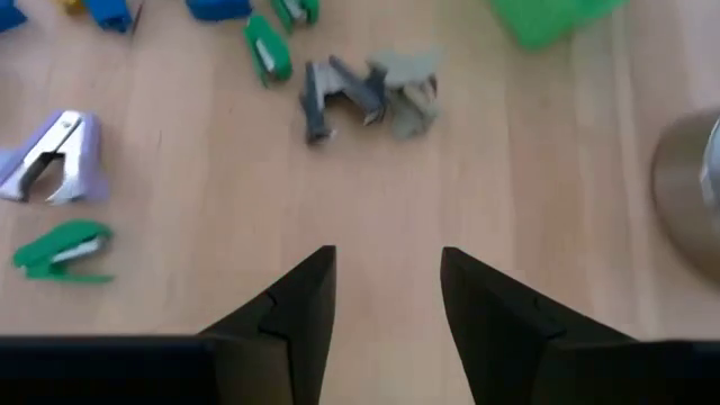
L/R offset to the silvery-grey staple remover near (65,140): left: 16.5 centimetres
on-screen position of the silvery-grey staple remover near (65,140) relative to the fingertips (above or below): above
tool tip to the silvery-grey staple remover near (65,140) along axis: 9.4 centimetres
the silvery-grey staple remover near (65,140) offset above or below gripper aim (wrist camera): up: 2.0 centimetres
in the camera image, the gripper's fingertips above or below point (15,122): below
